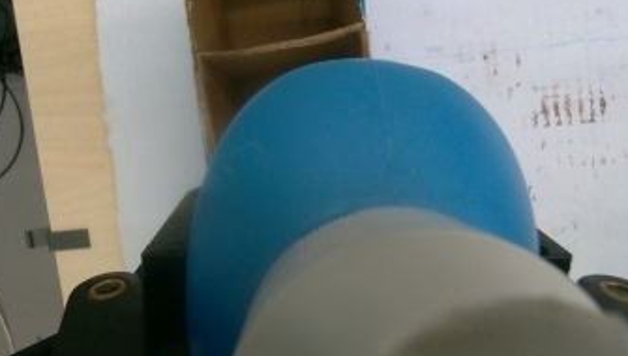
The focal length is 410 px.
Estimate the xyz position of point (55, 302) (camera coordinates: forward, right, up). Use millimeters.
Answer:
(1102, -729, -352)

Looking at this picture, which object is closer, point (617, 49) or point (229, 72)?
point (229, 72)

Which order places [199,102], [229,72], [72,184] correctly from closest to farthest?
[199,102], [229,72], [72,184]

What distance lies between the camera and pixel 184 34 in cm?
40.2

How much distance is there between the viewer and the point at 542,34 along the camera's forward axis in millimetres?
399

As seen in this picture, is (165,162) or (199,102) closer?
(199,102)

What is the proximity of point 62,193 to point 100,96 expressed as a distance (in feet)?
0.37

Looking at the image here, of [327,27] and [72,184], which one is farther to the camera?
[72,184]

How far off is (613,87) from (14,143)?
1.28m

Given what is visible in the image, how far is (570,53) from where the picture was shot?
1.318ft

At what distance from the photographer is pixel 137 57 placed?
401mm

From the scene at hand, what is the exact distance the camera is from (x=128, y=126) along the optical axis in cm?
41.0

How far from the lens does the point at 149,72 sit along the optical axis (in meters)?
0.40

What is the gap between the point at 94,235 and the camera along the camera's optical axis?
42.7 centimetres

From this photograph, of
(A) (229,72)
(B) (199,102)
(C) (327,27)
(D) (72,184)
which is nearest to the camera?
(B) (199,102)

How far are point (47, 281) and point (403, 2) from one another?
1.18m

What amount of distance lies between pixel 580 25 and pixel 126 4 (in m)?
0.44

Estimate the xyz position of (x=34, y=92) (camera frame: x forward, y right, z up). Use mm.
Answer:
(410, -291, 89)

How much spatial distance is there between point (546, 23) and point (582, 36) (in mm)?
37

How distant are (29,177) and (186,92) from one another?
92.4 centimetres

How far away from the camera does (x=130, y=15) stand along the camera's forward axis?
1.301ft

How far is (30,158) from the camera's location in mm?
1058

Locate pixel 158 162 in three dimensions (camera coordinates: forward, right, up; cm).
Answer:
(41.3, -16.1, 1.6)
